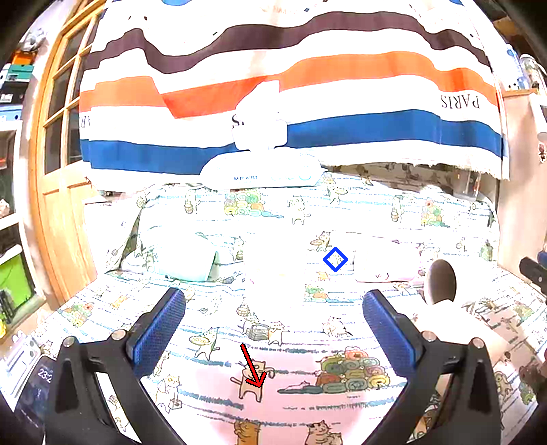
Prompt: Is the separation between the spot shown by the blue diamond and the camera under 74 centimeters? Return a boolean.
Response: True

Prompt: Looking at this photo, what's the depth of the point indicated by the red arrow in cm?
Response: 15.5 centimeters.

